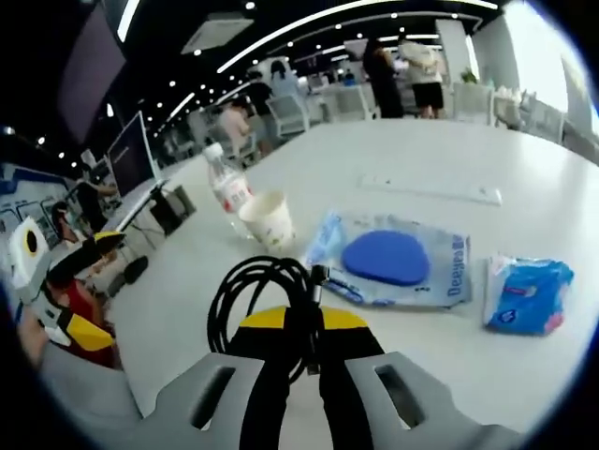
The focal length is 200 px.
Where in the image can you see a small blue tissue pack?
(524, 292)

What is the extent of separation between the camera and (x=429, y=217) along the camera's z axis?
25.6 centimetres

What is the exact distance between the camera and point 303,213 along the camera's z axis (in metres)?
0.36

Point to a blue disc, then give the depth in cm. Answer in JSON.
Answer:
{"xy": [398, 258], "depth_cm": 21.1}

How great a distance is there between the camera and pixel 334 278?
0.22 meters

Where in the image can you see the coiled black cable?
[267,300]

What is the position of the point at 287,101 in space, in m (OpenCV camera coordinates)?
(-0.178, -1.387, 2.003)

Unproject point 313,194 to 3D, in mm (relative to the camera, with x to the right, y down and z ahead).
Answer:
(20, -56, 408)

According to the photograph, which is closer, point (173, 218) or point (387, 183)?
point (387, 183)

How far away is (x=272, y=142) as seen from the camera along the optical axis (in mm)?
2839

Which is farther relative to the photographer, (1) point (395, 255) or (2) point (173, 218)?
(2) point (173, 218)

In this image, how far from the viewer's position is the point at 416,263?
196mm

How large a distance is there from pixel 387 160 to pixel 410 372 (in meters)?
0.47

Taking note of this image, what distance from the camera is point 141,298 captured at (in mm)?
303

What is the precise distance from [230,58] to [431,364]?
17.551ft

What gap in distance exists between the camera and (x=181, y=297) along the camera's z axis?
0.28 m

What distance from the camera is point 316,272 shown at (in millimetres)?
126

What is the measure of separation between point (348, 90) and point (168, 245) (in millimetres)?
2050

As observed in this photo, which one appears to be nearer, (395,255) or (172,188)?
(395,255)

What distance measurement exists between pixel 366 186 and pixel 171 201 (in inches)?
67.95
